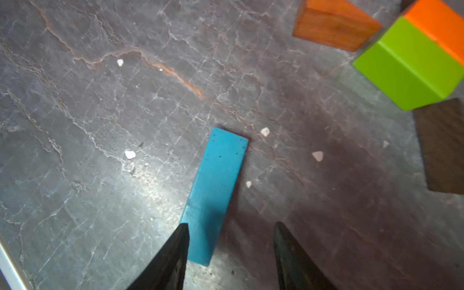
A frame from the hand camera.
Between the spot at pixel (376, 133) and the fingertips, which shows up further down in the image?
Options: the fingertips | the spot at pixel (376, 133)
the fingertips
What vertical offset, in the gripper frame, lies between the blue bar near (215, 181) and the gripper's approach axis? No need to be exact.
up: 1 centimeter
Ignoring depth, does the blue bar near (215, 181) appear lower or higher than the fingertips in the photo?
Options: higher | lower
higher
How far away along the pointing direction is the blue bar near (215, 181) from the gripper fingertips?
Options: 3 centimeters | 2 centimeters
3 centimeters
